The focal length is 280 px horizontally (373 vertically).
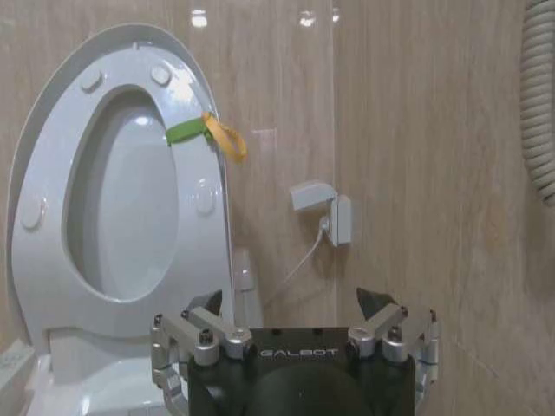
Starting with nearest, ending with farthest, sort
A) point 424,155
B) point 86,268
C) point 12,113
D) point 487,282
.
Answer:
point 487,282 < point 424,155 < point 86,268 < point 12,113

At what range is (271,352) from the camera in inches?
4.90

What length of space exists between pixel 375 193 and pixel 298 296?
406 mm

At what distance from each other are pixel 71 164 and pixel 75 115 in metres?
0.075

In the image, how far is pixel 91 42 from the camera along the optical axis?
57.4 centimetres

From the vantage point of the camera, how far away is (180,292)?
490 millimetres

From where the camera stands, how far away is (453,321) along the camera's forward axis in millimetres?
379

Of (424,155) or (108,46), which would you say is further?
(108,46)

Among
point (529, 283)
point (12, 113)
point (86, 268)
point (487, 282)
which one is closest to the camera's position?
point (529, 283)

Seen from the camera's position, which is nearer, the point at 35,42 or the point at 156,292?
the point at 156,292

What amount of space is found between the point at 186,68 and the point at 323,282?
0.614 meters

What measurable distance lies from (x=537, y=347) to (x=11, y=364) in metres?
0.733

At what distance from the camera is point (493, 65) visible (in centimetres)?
30.8

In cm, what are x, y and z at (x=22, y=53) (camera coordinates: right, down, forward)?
(-71.2, -33.2, 76.4)

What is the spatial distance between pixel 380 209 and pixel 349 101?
10.59 inches

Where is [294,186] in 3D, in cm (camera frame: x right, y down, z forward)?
(3.6, -6.1, 83.4)

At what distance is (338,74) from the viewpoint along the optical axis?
83.0 centimetres

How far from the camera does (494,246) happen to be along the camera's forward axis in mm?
312

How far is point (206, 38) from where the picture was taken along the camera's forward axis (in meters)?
0.834

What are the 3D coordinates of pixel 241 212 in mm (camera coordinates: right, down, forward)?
(-127, -4, 888)

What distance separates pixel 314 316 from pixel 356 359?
0.822m

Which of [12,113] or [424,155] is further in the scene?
[12,113]

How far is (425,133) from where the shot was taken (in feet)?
1.418
